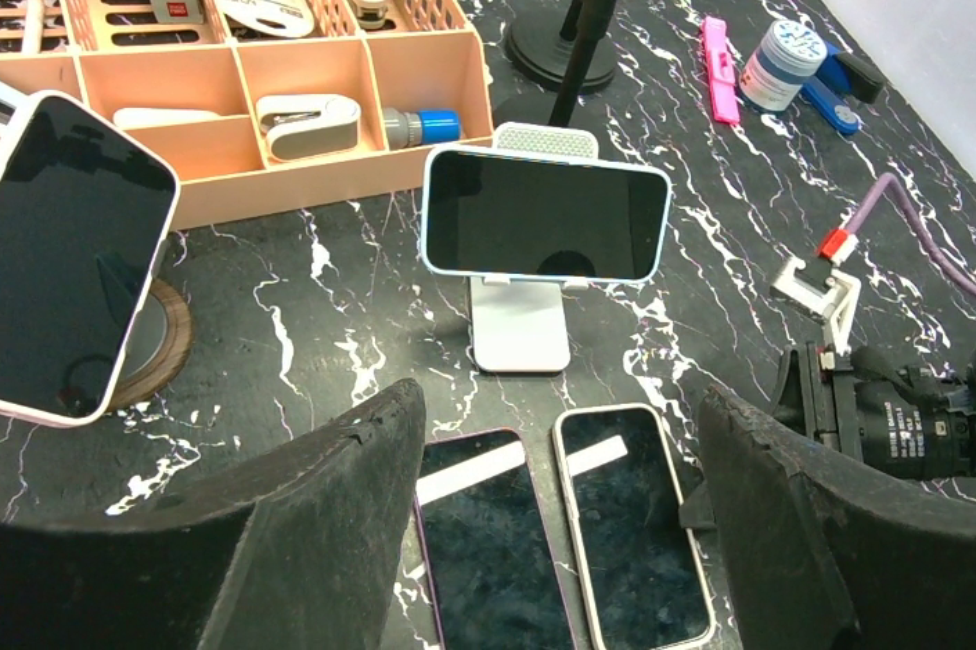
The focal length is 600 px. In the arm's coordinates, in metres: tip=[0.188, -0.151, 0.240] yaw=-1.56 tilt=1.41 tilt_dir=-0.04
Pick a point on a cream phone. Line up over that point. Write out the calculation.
Cream phone: at (85, 190)
Where the gripper would land: (453, 549)
Gap right in the image ≈ -0.200 m
Gap up in the image ≈ 0.138 m
Image right, in the arm's axes = (cos(yaw), sin(yaw)) = (cos(-1.56), sin(-1.56)) = (0.011, -1.000)
Image up, in the arm's axes = (-sin(yaw), cos(yaw)) = (1.000, 0.011)
Move = gap right × image right + gap up × image up = -0.200 × (0.011, -1.000) + 0.138 × (1.000, 0.011) = (0.136, 0.202) m
Target = tip + move = (0.188, -0.151) + (0.136, 0.202) = (0.324, 0.051) m
Distance to move = √(0.136² + 0.202²) = 0.244 m
Lined up to begin with (within 0.02 m)? 0.244 ≥ 0.02, so no
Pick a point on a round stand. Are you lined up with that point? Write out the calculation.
Round stand: at (162, 331)
Where the gripper would land: (453, 549)
Gap right in the image ≈ -0.181 m
Gap up in the image ≈ 0.112 m
Image right, in the arm's axes = (cos(yaw), sin(yaw)) = (cos(-1.56), sin(-1.56)) = (0.011, -1.000)
Image up, in the arm's axes = (-sin(yaw), cos(yaw)) = (1.000, 0.011)
Move = gap right × image right + gap up × image up = -0.181 × (0.011, -1.000) + 0.112 × (1.000, 0.011) = (0.110, 0.182) m
Target = tip + move = (0.188, -0.151) + (0.110, 0.182) = (0.298, 0.031) m
Distance to move = √(0.110² + 0.182²) = 0.213 m
Lined up (within 0.02 m)? 0.213 ≥ 0.02, so no
